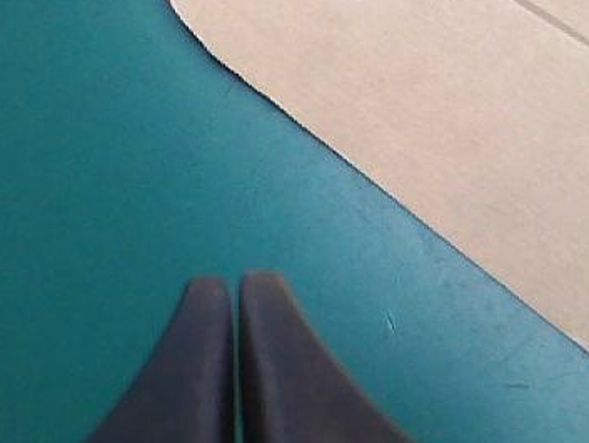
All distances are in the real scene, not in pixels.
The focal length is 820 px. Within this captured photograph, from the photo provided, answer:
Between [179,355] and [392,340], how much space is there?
10.15 inches

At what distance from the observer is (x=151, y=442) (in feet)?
0.256

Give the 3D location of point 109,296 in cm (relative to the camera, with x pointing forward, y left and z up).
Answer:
(36.7, 8.2, -3.3)

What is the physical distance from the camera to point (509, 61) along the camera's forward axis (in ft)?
1.151

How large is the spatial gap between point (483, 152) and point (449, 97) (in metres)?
0.027

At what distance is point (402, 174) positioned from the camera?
1.156 ft

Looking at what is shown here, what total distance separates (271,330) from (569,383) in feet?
0.847

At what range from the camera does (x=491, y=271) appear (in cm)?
34.2

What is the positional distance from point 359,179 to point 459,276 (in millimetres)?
56

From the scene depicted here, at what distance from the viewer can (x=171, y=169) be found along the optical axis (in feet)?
1.217

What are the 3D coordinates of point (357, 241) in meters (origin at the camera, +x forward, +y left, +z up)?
(0.352, -0.026, -0.008)

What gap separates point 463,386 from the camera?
1.108 feet

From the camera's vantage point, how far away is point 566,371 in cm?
33.2

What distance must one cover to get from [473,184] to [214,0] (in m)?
0.144

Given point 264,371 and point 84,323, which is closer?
point 264,371

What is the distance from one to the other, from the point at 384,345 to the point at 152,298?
0.101 m

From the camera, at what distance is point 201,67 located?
0.376 meters

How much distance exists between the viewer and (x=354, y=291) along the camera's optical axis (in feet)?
1.147

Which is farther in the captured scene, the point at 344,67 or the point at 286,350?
the point at 344,67

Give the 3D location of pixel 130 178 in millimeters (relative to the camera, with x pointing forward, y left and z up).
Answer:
(374, 75, 20)
